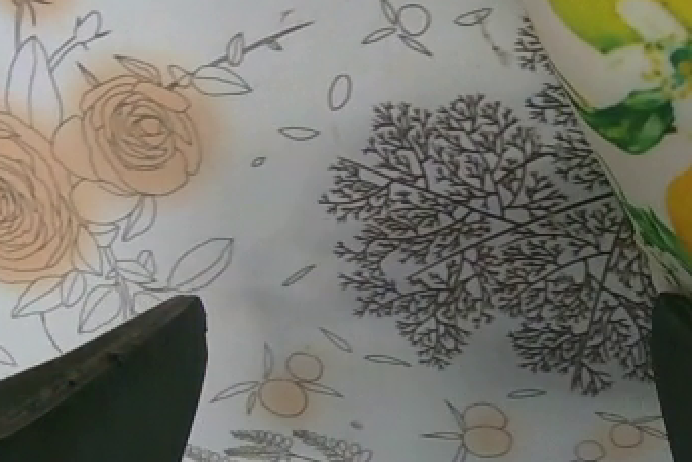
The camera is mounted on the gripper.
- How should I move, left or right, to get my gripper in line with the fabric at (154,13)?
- In this image, the fabric at (154,13) sits on the gripper's left.
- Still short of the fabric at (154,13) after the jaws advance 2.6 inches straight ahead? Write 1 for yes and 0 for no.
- 0
